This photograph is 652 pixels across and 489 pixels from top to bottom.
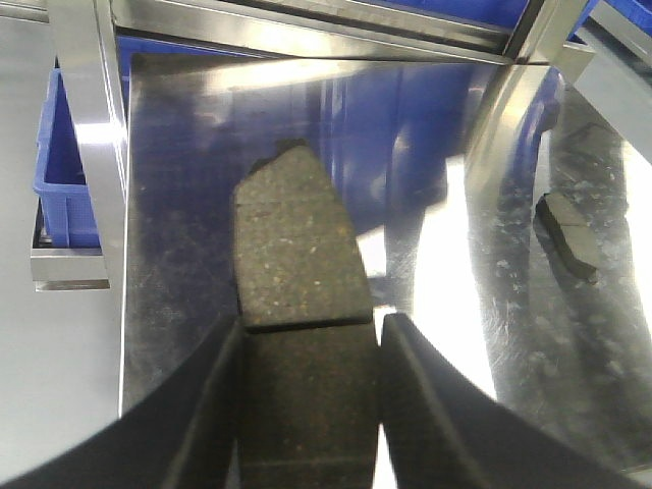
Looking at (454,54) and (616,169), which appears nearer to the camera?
(616,169)

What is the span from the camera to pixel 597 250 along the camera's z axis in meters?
0.476

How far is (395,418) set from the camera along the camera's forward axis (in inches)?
3.94

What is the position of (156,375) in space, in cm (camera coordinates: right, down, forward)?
(-10.4, 10.3, 33.8)

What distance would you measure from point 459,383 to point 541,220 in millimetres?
471

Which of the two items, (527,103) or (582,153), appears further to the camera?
(527,103)

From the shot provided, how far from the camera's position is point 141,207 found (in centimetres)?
43.7

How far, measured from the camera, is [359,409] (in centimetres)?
11.1

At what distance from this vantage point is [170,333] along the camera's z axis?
36.0 cm

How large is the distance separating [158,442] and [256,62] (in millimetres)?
603

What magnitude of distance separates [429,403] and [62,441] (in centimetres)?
121.0

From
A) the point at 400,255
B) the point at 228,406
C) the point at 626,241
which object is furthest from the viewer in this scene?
the point at 626,241

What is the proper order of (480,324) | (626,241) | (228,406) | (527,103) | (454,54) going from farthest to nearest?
(454,54) → (527,103) → (626,241) → (480,324) → (228,406)

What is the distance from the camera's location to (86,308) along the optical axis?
50.92 inches

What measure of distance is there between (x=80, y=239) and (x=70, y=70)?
41.4cm

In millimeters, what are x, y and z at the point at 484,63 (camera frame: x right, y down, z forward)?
(252, -232, 736)

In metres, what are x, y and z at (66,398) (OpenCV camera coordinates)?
(-0.558, 0.403, 1.153)

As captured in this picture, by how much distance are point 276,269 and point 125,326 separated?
0.907 feet

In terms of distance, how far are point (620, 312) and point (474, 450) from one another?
1.491 ft

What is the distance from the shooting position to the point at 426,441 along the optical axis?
79 mm

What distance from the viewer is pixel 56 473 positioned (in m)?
0.068

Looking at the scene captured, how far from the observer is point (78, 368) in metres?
1.208

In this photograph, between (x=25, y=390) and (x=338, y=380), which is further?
(x=25, y=390)
